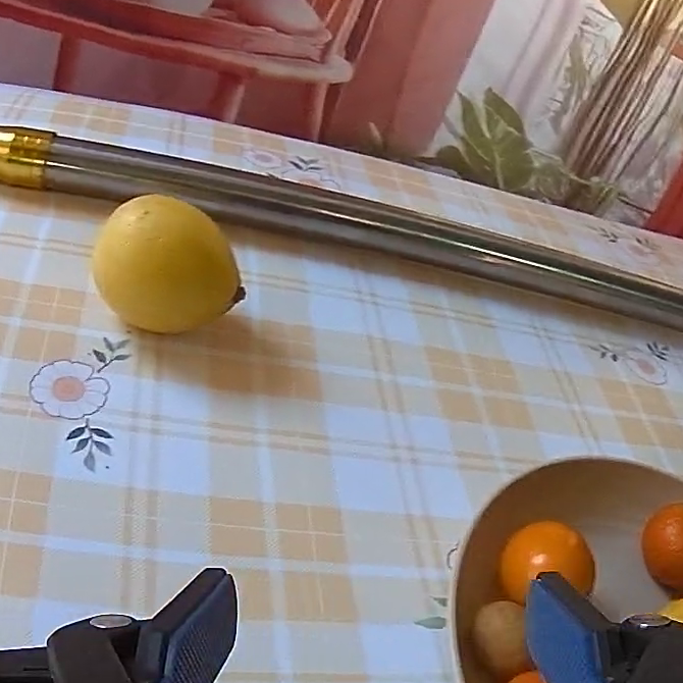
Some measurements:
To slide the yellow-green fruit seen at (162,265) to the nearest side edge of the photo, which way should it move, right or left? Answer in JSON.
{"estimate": "left"}
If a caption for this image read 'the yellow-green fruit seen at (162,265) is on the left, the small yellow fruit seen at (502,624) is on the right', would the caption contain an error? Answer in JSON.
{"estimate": "no"}
